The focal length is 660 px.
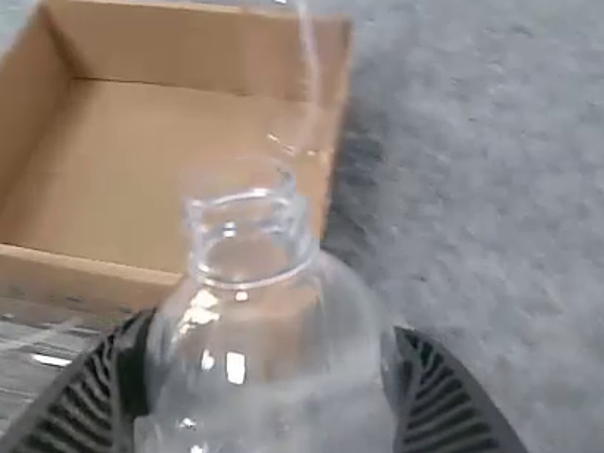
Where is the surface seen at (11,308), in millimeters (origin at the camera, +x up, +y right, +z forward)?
(-35, -123, 279)

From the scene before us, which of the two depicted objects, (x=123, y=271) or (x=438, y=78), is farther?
(x=438, y=78)

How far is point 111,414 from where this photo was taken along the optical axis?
0.10m

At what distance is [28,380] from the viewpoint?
0.27 m

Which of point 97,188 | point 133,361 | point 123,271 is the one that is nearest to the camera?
point 133,361

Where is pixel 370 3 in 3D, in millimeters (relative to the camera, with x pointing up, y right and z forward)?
(141, 43, 419)

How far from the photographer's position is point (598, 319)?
0.28 metres

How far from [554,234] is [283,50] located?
0.15 meters

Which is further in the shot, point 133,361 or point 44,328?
point 44,328

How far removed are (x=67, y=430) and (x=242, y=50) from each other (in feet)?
0.93

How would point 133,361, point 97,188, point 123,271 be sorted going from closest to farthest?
1. point 133,361
2. point 123,271
3. point 97,188

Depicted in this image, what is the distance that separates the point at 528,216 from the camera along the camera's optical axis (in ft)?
1.02

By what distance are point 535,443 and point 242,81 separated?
232 mm

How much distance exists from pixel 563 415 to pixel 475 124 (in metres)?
0.16

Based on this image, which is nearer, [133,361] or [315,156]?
[133,361]

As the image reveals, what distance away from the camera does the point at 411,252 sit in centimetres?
30.0

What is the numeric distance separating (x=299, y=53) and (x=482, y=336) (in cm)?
14.4

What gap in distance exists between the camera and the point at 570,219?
30.9cm

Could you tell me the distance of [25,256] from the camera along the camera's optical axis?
245 mm

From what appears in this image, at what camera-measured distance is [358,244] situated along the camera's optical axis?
0.30m

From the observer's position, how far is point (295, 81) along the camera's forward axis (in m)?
0.31

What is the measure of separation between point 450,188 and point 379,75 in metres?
0.09

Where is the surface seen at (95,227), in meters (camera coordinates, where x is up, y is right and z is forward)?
(0.000, -0.099, 0.317)
